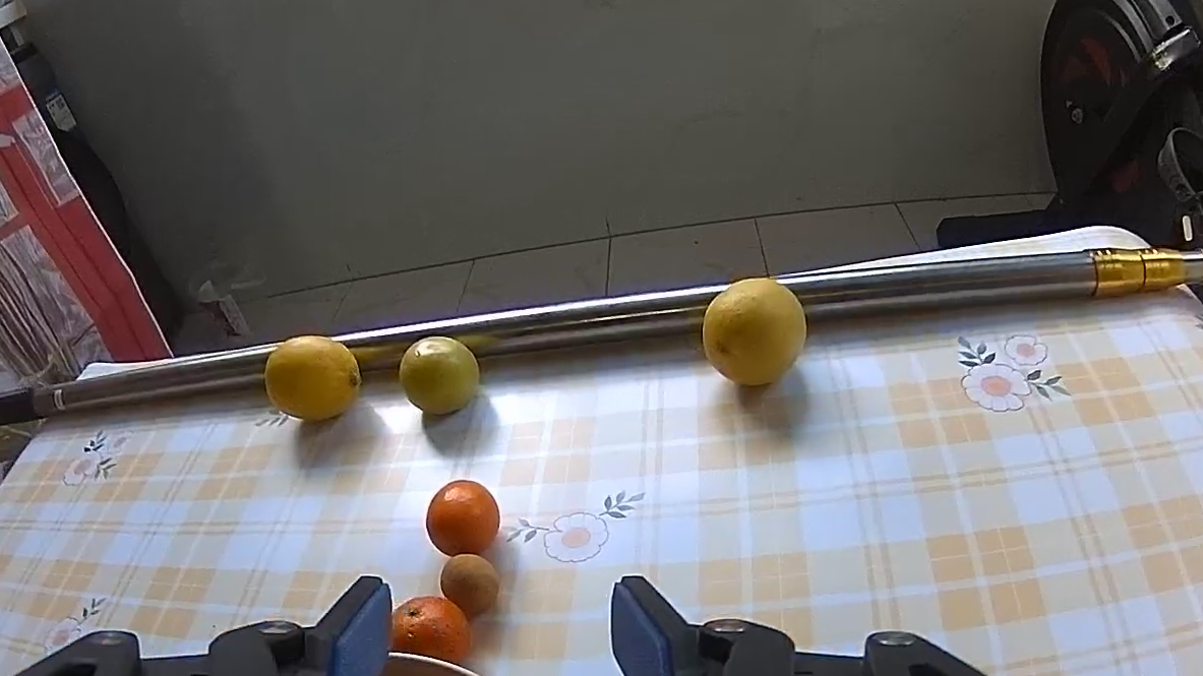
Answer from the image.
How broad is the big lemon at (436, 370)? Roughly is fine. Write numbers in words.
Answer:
five centimetres
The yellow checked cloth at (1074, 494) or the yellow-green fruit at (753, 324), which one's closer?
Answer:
the yellow checked cloth
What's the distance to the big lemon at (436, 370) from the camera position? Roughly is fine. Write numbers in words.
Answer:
forty-four centimetres
